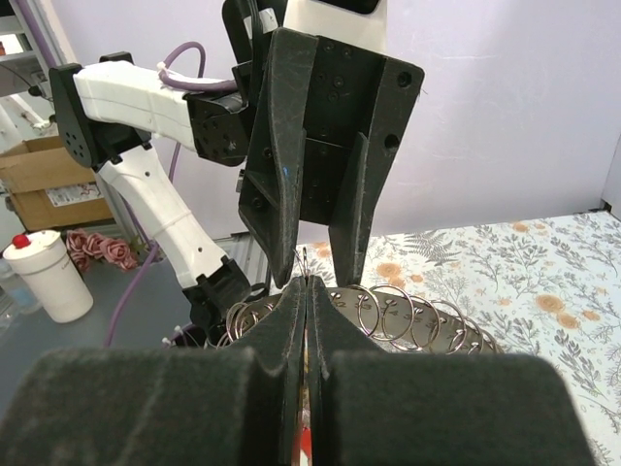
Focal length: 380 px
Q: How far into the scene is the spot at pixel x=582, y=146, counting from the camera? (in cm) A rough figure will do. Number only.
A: 78
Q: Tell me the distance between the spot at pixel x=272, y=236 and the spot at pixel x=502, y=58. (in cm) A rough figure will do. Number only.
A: 70
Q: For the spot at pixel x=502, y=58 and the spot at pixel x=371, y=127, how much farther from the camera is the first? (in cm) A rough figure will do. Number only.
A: 50
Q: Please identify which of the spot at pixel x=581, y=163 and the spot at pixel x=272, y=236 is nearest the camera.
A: spot at pixel x=272, y=236
